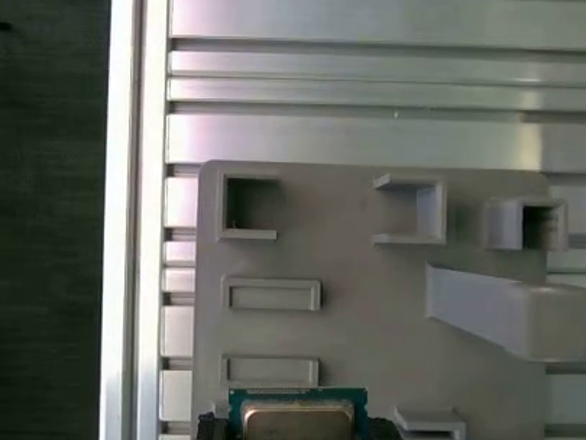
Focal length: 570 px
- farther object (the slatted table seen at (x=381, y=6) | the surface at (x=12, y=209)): surface at (x=12, y=209)
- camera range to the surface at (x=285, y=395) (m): 0.15
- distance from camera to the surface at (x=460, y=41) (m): 0.37
